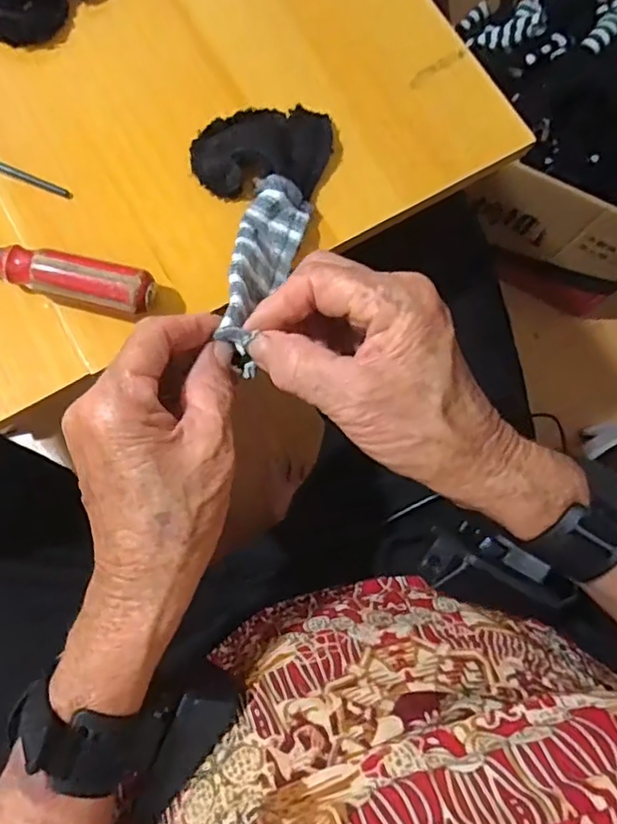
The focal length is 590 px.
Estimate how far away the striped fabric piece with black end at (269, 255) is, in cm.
31.5
